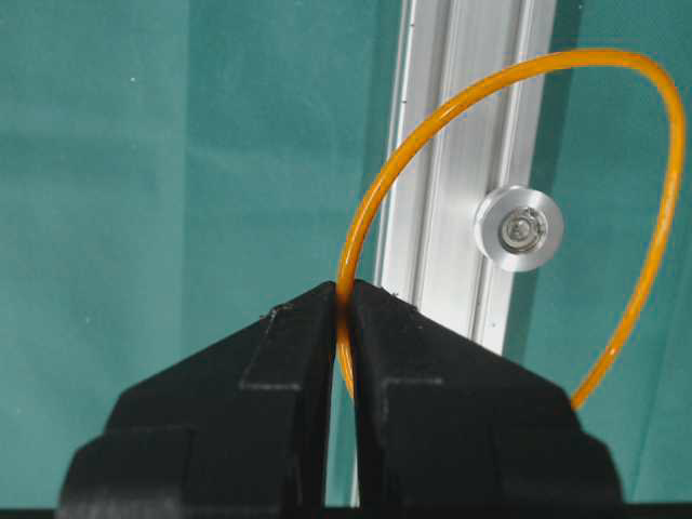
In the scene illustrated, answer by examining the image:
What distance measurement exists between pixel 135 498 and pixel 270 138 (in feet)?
0.86

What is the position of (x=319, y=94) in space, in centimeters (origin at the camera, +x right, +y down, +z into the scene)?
(-1.0, -7.8, 31.3)

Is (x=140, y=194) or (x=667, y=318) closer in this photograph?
(x=140, y=194)

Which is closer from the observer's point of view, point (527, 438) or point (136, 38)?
point (527, 438)

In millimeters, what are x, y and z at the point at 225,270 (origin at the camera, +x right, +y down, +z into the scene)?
(-55, 0, 331)

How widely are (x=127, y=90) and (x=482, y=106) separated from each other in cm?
15.3

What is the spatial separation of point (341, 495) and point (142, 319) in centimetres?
14.0

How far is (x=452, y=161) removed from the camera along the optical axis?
0.981ft

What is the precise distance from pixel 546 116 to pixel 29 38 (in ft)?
0.75

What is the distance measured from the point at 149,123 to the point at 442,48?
0.428ft

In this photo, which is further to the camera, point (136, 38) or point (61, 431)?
point (61, 431)

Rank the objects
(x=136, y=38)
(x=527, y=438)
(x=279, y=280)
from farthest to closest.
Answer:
(x=279, y=280), (x=136, y=38), (x=527, y=438)

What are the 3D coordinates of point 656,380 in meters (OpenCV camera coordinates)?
(0.165, 0.057, 0.367)

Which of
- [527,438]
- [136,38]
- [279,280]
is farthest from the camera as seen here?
[279,280]

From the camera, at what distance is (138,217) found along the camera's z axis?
0.32m

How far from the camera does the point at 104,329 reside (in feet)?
1.09

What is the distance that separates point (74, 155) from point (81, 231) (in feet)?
0.11

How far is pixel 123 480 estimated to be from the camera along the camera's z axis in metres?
0.07

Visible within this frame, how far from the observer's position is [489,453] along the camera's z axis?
0.243 feet

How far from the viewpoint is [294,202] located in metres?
0.33

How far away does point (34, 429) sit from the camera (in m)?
0.34

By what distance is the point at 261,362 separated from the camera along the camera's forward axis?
9.4 cm

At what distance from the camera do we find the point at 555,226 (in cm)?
26.8
